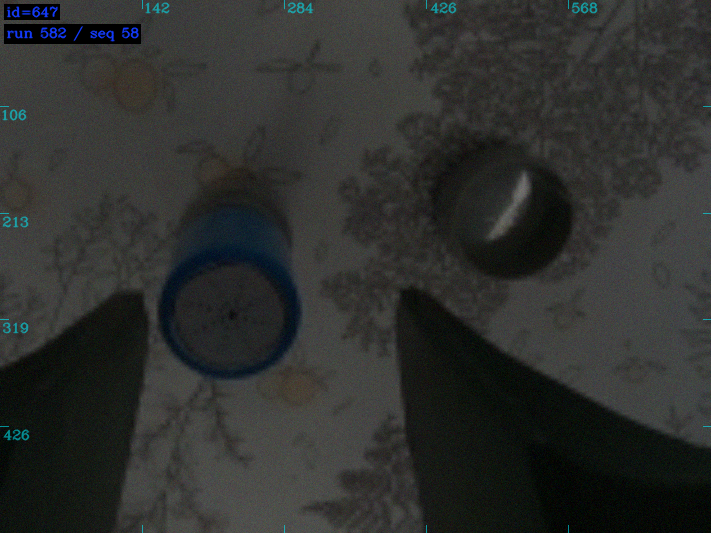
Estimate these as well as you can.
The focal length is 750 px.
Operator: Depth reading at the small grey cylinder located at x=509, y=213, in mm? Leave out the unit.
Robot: 203
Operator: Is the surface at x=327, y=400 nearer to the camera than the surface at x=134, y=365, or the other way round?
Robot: surface at x=134, y=365
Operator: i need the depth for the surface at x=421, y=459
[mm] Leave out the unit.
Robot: 127
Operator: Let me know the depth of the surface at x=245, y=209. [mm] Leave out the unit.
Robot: 160
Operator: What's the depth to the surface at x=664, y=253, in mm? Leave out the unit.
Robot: 217
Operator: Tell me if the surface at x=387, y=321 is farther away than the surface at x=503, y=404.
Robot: yes
